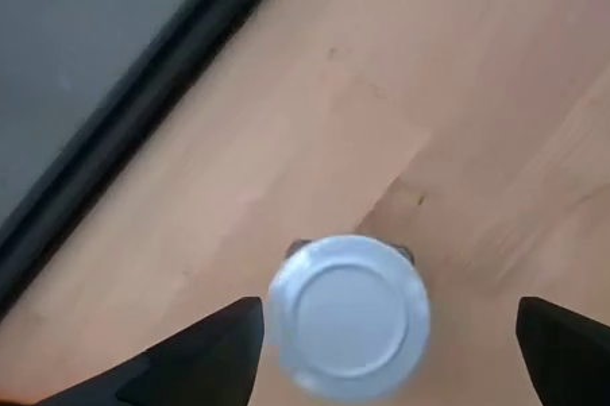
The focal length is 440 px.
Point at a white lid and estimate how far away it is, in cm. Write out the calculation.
Location: (347, 317)
Endpoints: (348, 235), (348, 399)
Span in the image = 399 - 235 = 164 px
Physical span ≈ 4.3 cm
Distance = focal length * physical span / span in the image = 440 * 4.3 / 164 = 11.5 cm
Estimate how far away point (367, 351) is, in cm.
11.4
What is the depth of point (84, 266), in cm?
22.5
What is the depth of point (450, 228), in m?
0.22
